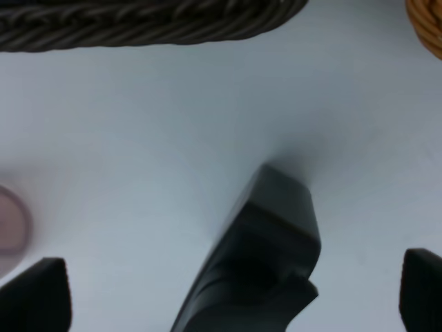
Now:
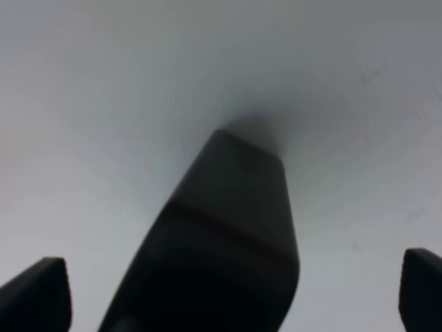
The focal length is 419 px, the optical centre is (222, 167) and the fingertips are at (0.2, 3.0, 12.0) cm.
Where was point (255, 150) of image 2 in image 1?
[290, 179]
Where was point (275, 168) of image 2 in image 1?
[305, 192]
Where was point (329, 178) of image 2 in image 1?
[345, 204]
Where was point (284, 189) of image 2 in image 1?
[311, 206]
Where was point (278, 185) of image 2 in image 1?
[307, 202]
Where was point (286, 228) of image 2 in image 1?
[312, 224]
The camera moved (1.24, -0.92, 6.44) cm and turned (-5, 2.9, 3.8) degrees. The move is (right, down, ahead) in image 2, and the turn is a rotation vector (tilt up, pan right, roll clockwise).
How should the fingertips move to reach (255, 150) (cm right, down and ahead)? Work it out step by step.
In image 1: (290, 179)
Lens distortion: small
Without the rotation = (290, 179) rotated by (5, -2.9, -3.8) degrees = (268, 139)
Disparity in x = 268 - 255 = 13 px
Pixels from centre = 268 - 222 = 46 px
Depth = (focal length * move right - pixels from centre * move ahead) / disparity = (419 * 1.24 - 46 * 6.44) / 13 = (519.56 - 296.24) / 13 = 223.32 / 13 = 17.2 cm
Right of the camera = (x - centre x) * depth / focal length = (255 - 222) * 17.2 / 419 = 1.4 cm
Down from the camera = (y - centre y) * depth / focal length = (150 - 167) * 17.2 / 419 = -0.7 cm
From the fingertips = (right, down, depth) - fingertips = (1.4, -0.7, 17.2) - (0.2, 3.0, 12.0) = (1.2, -3.7, 5.2) cm
Between the fingers? no
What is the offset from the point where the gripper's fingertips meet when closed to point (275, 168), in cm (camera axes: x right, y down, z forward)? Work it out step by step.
In image 1: (305, 192)
Lens distortion: small
Without the rotation = (305, 192) rotated by (5, -2.9, -3.8) degrees = (283, 151)
Disparity in y = 151 - 168 = -17 px
Pixels from centre = 151 - 167 = -16 px
Depth = (focal length * move down - pixels from centre * move ahead) / disparity = (419 * (-0.92) - (-16) * 6.44) / (-17) = (-385.48 - (-103.04)) / (-17) = -282.44 / (-17) = 16.6 cm
Right of the camera = (x - centre x) * depth / focal length = (275 - 222) * 16.6 / 419 = 2.1 cm
Down from the camera = (y - centre y) * depth / focal length = (168 - 167) * 16.6 / 419 = 0.0 cm
From the fingertips = (right, down, depth) - fingertips = (2.1, 0.0, 16.6) - (0.2, 3.0, 12.0) = (1.9, -3.0, 4.6) cm
Between the fingers? no
